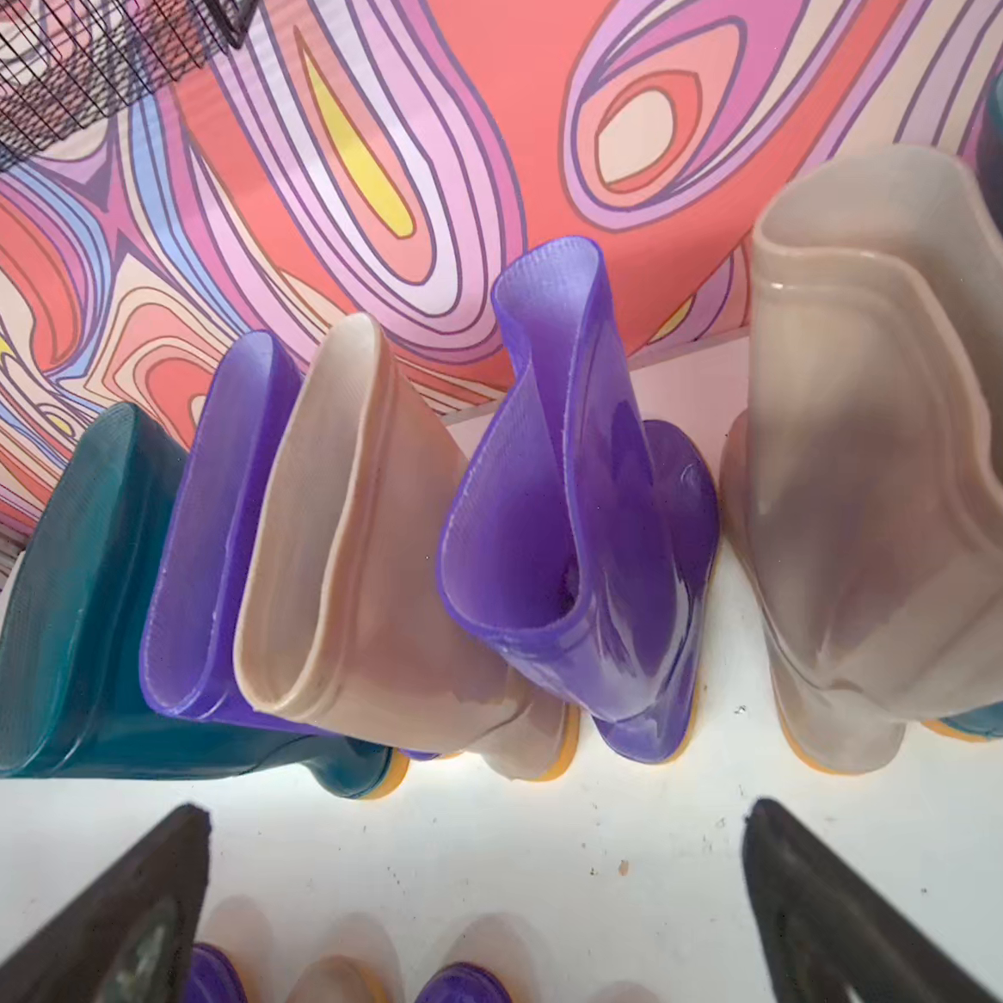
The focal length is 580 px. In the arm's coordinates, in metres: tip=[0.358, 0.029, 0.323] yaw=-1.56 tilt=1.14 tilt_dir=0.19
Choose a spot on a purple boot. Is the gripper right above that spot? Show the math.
Purple boot: pixel (579, 543)
Where the gripper would land: (672, 938)
Offset right in the image ≈ 0.015 m (measured in the arm's xy plane; from this camera angle, the point appears left of the landing spot)
Offset up in the image ≈ 0.072 m
Image right, in the arm's axes = (cos(yaw), sin(yaw)) = (cos(-1.56), sin(-1.56)) = (0.011, -1.000)
Image up, in the arm's axes = (-sin(yaw), cos(yaw)) = (1.000, 0.011)
Move = offset right × image right + offset up × image up = 0.015 × (0.011, -1.000) + 0.072 × (1.000, 0.011) = (0.072, -0.014) m
Target = tip + move = (0.358, 0.029) + (0.072, -0.014) = (0.430, 0.015) m
Distance to move = √(0.072² + (-0.014)²) = 0.073 m
Lined up (within 0.02 m)? 0.073 ≥ 0.02, so no
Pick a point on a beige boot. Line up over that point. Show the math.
Beige boot: pixel (355, 658)
Where the gripper would land: (672, 938)
Offset right in the image ≈ -0.069 m
Offset up in the image ≈ 0.063 m
Image right, in the arm's axes = (cos(yaw), sin(yaw)) = (cos(-1.56), sin(-1.56)) = (0.011, -1.000)
Image up, in the arm's axes = (-sin(yaw), cos(yaw)) = (1.000, 0.011)
Move = offset right × image right + offset up × image up = -0.069 × (0.011, -1.000) + 0.063 × (1.000, 0.011) = (0.062, 0.070) m
Target = tip + move = (0.358, 0.029) + (0.062, 0.070) = (0.420, 0.099) m
Distance to move = √(0.062² + 0.070²) = 0.094 m
Already lined up (within 0.02 m)? 0.094 ≥ 0.02, so no
